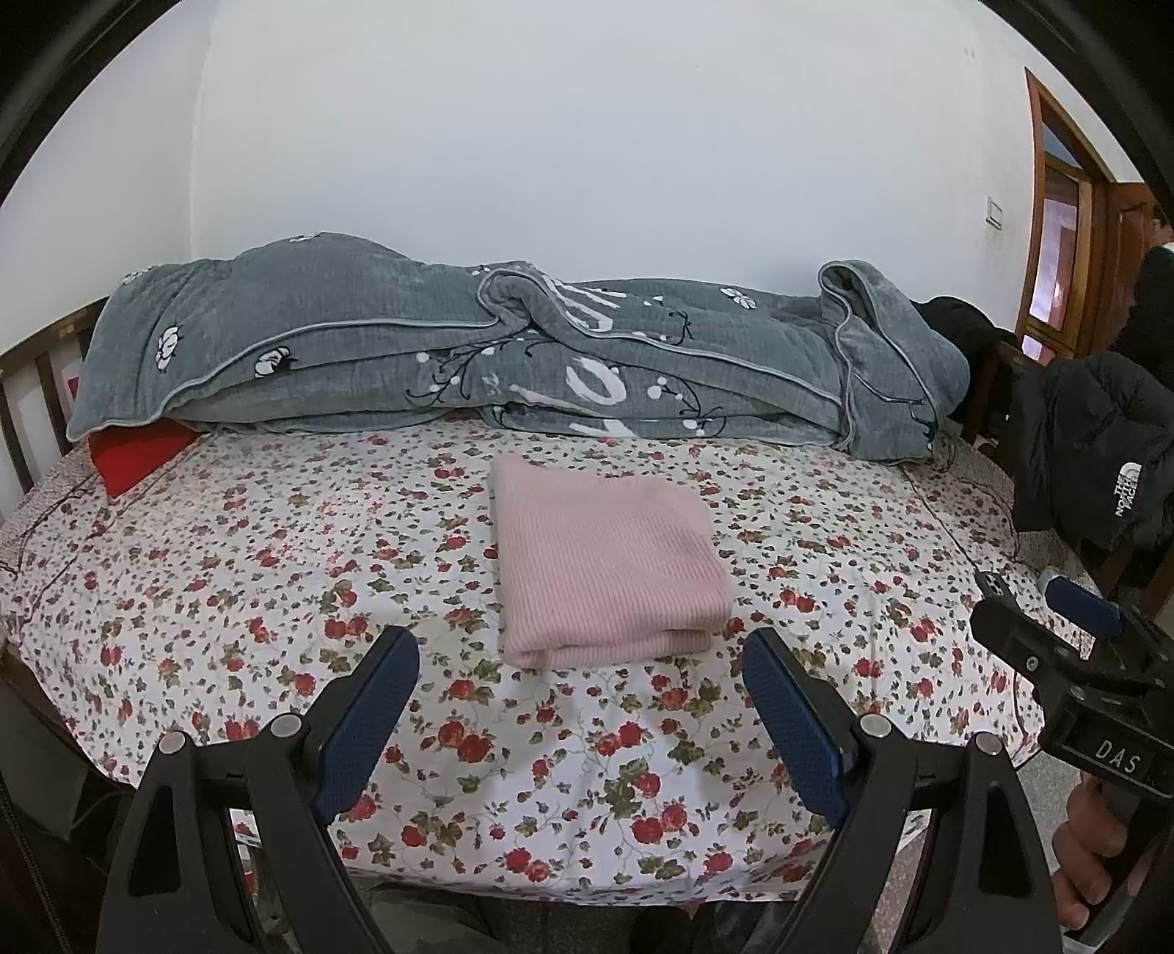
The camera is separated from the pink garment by 369 mm.
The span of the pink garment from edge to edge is 189 mm.
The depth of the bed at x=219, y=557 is 403 mm.
